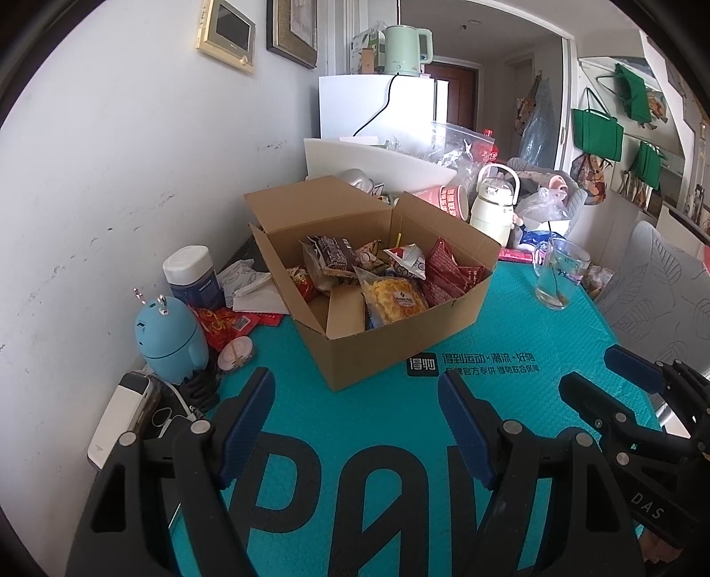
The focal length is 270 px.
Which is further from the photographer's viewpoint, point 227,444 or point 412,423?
point 412,423

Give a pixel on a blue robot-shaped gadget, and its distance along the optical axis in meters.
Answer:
[171, 342], 0.243 meters

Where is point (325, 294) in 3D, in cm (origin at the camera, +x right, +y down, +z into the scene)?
(-4.2, -0.7, 40.8)

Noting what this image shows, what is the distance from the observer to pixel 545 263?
15.11 inches

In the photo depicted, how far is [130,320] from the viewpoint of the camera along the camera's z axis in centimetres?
28.8

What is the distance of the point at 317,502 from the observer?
0.19m

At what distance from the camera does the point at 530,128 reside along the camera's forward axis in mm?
1530

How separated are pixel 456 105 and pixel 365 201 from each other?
379.5cm

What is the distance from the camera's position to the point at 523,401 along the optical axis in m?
0.26

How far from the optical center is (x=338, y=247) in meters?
0.39

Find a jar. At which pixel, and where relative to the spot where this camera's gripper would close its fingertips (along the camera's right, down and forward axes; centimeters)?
[193, 277], offset (-22.7, -6.6, 20.8)

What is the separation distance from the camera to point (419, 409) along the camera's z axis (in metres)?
0.27

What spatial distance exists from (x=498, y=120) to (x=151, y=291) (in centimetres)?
359.2

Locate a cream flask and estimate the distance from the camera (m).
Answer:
(493,204), 0.487 m

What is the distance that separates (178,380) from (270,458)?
141 mm

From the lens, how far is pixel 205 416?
25.4cm

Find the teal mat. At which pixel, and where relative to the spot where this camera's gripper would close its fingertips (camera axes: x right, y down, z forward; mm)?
(355, 465), offset (2, 121, 92)

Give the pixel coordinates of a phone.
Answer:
(122,418)

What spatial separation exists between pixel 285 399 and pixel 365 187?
52.3 cm

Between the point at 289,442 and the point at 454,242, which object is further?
the point at 454,242

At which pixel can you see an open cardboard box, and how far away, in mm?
(400, 350), 297 mm

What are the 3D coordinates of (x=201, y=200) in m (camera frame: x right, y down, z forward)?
(-0.289, -0.189, 0.437)

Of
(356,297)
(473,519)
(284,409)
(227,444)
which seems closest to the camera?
(227,444)
